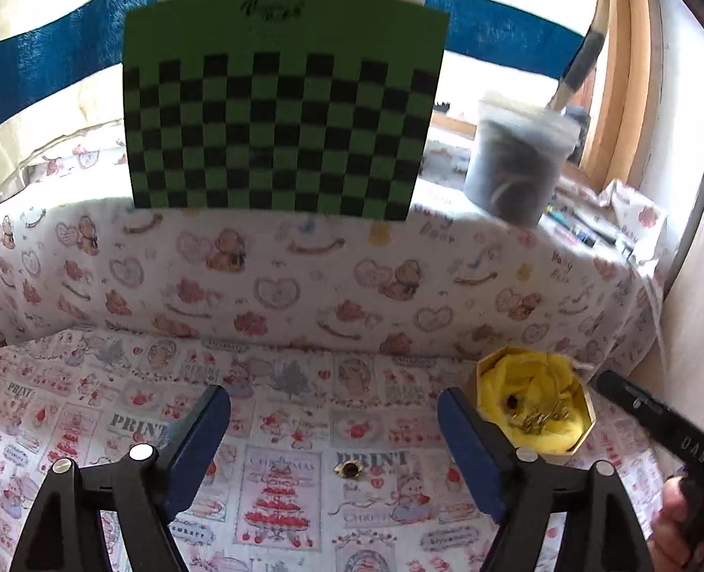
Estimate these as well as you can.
Along the viewing direction, how far away is the surface at (330, 311)?
A) 17.2 cm B) 25.2 cm
Answer: B)
How far apart are the surface at (286, 413) and the surface at (76, 198) in real space, point to point?
A) 24.9 cm B) 17.7 cm
Answer: A)
Range to the surface at (76, 198)?
A) 16.9 cm B) 26.2 cm
Answer: A)
For the log: distance between the surface at (330, 311) and the surface at (497, 191)?
A) 17.0 cm B) 4.9 cm C) 2.7 cm D) 9.2 cm
Answer: A)
Determine whether the surface at (286, 413) is located at a distance greater than 50 cm from the camera.
A) No B) Yes
Answer: A)
Tell me how far into the scene the surface at (575, 384) sits, measured from the camera.
A) 46.9 cm B) 22.9 cm
Answer: B)
Checking: how far is the surface at (433, 102) from my camera right now?
A) 8.4 cm B) 5.0 cm C) 13.9 cm
Answer: C)
